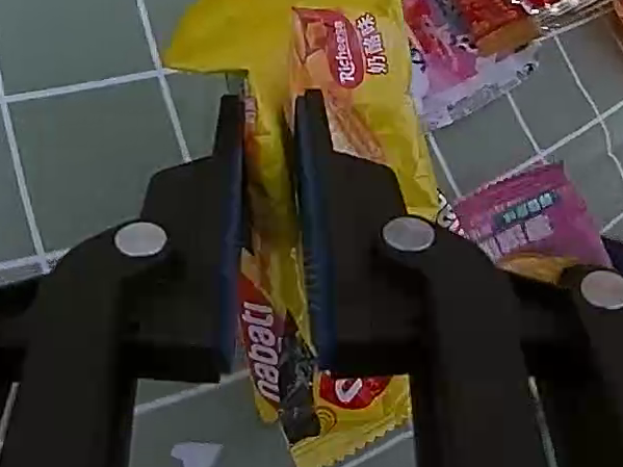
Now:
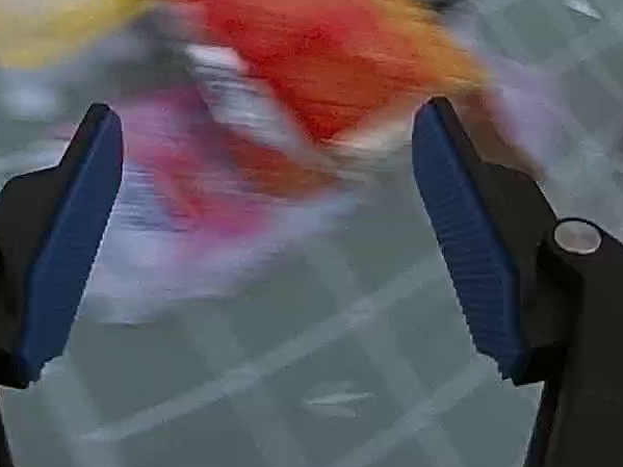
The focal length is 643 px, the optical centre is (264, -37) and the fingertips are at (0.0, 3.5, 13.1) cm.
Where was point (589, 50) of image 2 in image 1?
out of view
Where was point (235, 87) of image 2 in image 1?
out of view
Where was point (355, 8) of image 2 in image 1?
out of view
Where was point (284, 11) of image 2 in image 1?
out of view
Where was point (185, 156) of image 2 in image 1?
[421, 5]
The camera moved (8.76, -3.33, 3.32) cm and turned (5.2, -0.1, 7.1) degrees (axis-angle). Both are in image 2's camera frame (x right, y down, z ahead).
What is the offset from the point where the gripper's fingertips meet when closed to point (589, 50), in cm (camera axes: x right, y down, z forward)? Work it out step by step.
Same point in image 1: out of view, so can't triangulate
Estimated depth ≈ 31.8 cm
Right of the camera ≈ 17.8 cm
Down from the camera ≈ 4.8 cm
Offset = (right, down, depth) - fingertips = (17.8, 4.8, 31.8) - (0.0, 3.5, 13.1) = (17.8, 1.3, 18.7) cm
Between the fingers? no
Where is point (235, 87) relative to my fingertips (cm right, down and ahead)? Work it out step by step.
Same point in image 1: out of view, so can't triangulate
Estimated depth ≈ 19.2 cm
Right of the camera = (x - centre x) × depth / focal length = (235 - 264) × 19.2 / 643 = -0.9 cm
Down from the camera = (y - centre y) × depth / focal length = (87 - (-37)) × 19.2 / 643 = 3.7 cm
Offset = (right, down, depth) - fingertips = (-0.9, 3.7, 19.2) - (0.0, 3.5, 13.1) = (-0.9, 0.2, 6.1) cm
Between the fingers? no
